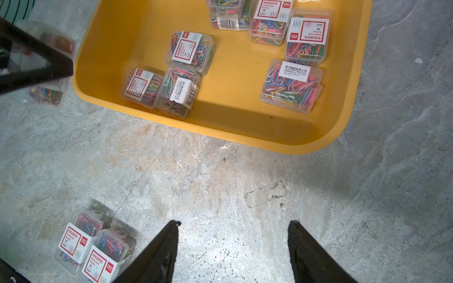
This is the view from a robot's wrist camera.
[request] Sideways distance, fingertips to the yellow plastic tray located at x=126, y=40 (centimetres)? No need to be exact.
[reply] About 19 cm to the left.
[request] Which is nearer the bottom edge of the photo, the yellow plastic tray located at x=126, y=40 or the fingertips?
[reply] The fingertips are nearer the bottom of the photo than the yellow plastic tray located at x=126, y=40.
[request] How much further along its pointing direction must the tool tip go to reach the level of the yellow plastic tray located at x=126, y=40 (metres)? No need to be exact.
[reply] 0.27 m or so.
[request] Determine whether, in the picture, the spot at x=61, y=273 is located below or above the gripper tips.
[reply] In the picture, the spot at x=61, y=273 is below the gripper tips.
